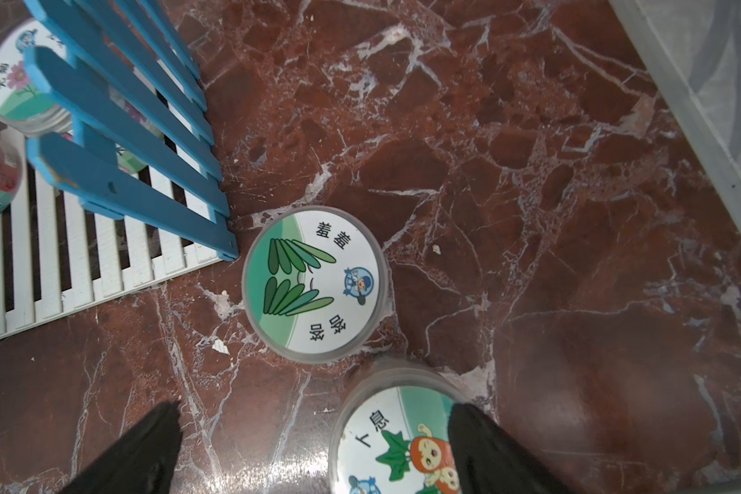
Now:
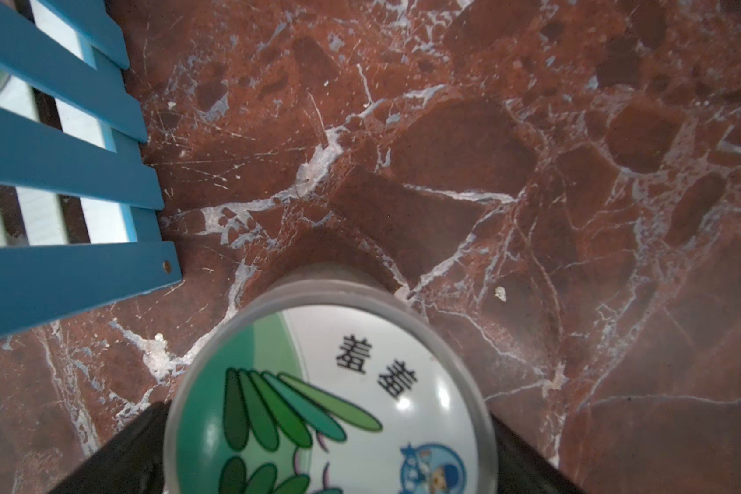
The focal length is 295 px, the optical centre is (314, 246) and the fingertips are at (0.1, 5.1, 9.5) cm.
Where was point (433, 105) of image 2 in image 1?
[382, 145]
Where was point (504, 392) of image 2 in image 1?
[448, 315]
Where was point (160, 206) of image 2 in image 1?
[228, 214]
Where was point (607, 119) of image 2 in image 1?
[488, 141]
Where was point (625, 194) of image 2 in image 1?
[508, 182]
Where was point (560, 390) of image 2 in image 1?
[486, 311]
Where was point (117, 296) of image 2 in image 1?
[203, 261]
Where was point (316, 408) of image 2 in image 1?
[307, 253]
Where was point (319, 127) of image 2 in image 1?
[317, 163]
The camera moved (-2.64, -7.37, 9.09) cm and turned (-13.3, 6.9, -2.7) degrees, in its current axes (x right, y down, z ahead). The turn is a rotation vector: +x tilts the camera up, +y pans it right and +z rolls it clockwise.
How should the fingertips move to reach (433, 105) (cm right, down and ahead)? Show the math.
In image 1: (382, 145)
Lens distortion: small
Corrected for the turn = (382, 145) rotated by (13.3, -6.9, 2.7) degrees = (358, 67)
Shift in x = 358 − 433 = -75 px
Pixels from centre = 358 − 314 = 44 px
Depth = (focal length × move right − pixels from centre × move ahead) / shift = (295 × (-2.64) − 44 × 9.09) / (-75) = (-778.8 − 399.96) / (-75) = -1178.76 / (-75) = 15.7 cm
Right of the camera ≈ 6.4 cm
Down from the camera ≈ -7.0 cm
From the fingertips = (right, down, depth) − fingertips = (6.4, -7.0, 15.7) − (0.1, 5.1, 9.5) = (6.3, -12.1, 6.2) cm
Between the fingers? no
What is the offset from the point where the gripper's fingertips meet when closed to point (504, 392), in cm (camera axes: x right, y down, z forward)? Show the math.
In image 1: (448, 315)
Lens distortion: small
Corrected for the turn = (448, 315) rotated by (13.3, -6.9, 2.7) degrees = (403, 249)
Shift in y = 249 − 392 = -143 px
Pixels from centre = 249 − 246 = 3 px
Depth = (focal length × move down − pixels from centre × move ahead) / shift = (295 × (-7.37) − 3 × 9.09) / (-143) = (-2174.15 − 27.27) / (-143) = -2201.42 / (-143) = 15.4 cm
Right of the camera ≈ 10.0 cm
Down from the camera ≈ 7.1 cm
From the fingertips = (right, down, depth) − fingertips = (10.0, 7.1, 15.4) − (0.1, 5.1, 9.5) = (9.9, 2.0, 5.9) cm
Between the fingers? no
